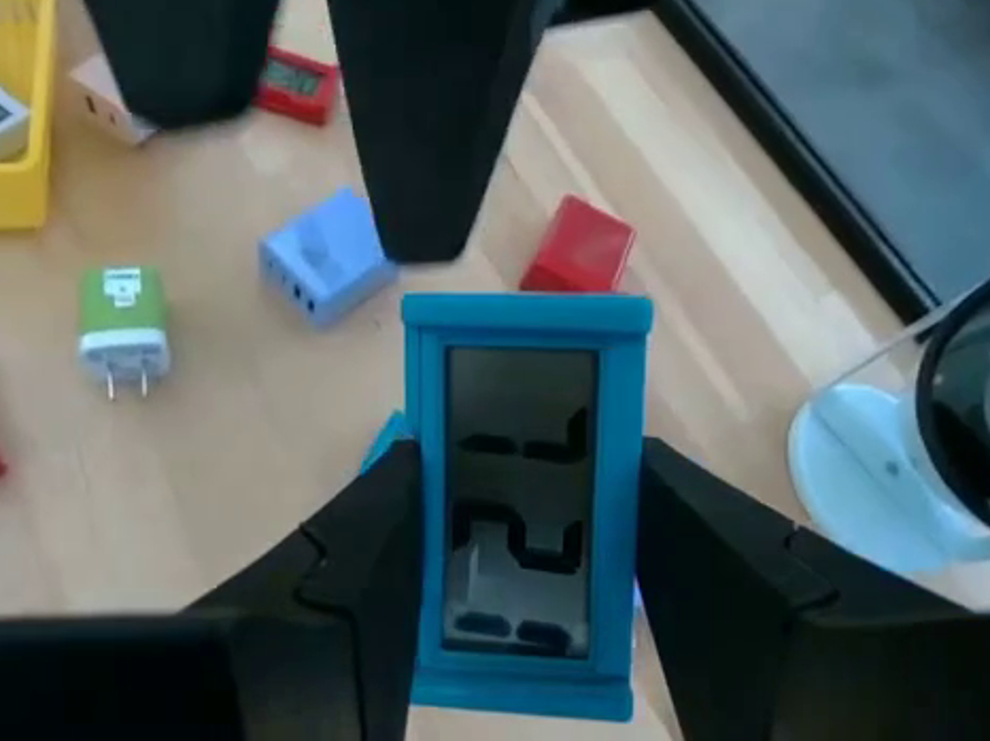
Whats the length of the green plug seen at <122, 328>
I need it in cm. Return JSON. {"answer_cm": 4.8}
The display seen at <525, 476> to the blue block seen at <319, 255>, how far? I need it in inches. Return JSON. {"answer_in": 9.5}
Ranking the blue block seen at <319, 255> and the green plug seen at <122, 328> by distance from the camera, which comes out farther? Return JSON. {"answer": "blue block"}
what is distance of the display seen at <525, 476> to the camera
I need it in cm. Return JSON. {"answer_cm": 10.0}
